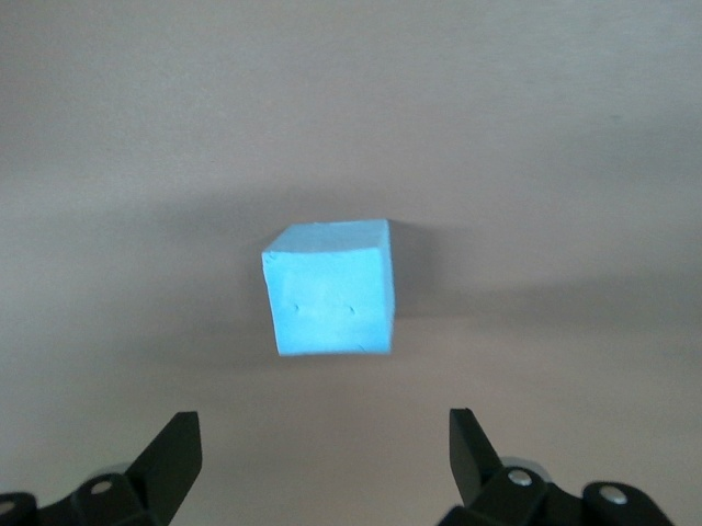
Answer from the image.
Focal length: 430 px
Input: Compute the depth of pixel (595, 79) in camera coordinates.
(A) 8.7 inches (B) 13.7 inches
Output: A
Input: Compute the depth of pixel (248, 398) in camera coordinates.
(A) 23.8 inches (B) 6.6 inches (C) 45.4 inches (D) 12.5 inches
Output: D
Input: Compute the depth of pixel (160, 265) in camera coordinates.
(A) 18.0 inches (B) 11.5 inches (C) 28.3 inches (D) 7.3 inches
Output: B
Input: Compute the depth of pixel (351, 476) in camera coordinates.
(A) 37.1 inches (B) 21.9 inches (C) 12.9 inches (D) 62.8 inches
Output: C
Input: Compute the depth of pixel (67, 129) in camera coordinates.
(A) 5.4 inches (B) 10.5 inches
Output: B
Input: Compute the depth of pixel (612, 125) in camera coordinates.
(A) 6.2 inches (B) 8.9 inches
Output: B
